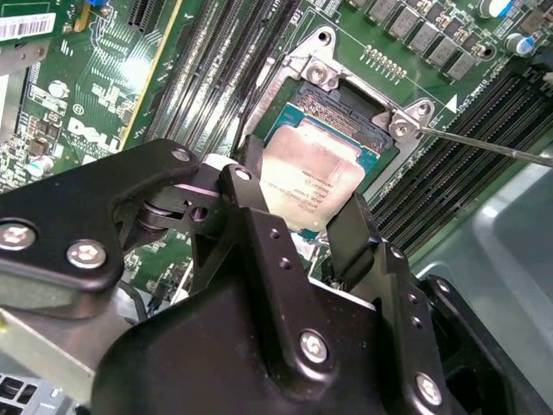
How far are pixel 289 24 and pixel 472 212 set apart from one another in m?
0.14

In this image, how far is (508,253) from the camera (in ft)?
0.53

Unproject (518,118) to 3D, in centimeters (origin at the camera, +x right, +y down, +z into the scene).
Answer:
(11.1, -4.0, 15.5)

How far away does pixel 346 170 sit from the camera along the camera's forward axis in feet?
0.47

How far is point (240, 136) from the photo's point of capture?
166mm

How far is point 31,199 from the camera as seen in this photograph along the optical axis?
0.07 m

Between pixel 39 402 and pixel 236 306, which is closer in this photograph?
pixel 236 306

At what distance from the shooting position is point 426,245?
0.20 m

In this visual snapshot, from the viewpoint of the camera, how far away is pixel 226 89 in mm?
154

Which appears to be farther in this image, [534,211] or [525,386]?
[534,211]

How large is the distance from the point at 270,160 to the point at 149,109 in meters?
0.06

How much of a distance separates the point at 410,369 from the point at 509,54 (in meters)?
0.14

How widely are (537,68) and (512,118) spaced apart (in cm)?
2.7

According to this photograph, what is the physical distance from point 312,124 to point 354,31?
42mm

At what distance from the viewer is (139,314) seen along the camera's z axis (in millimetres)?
207

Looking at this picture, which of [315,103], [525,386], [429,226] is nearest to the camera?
[525,386]

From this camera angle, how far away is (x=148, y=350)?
5.3 centimetres

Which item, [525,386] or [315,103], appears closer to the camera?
[525,386]

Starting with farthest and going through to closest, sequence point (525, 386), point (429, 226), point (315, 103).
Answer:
point (429, 226) → point (315, 103) → point (525, 386)

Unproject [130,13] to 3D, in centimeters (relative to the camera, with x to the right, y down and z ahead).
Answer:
(-6.1, -8.0, 14.2)

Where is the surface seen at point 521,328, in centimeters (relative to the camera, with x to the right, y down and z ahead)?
(10.0, 5.0, 13.8)

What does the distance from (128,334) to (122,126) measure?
135mm

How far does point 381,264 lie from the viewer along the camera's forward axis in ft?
0.37
